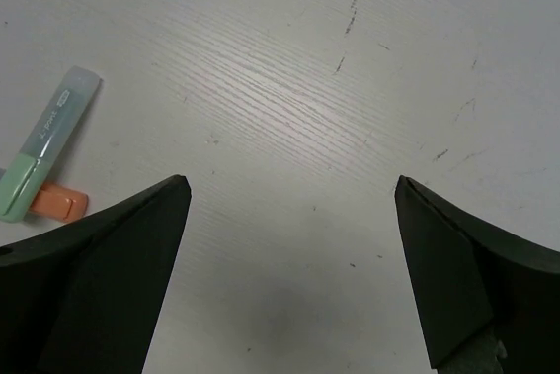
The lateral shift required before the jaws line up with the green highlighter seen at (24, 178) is 18.6cm to the left.
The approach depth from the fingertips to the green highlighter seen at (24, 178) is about 6.1cm.
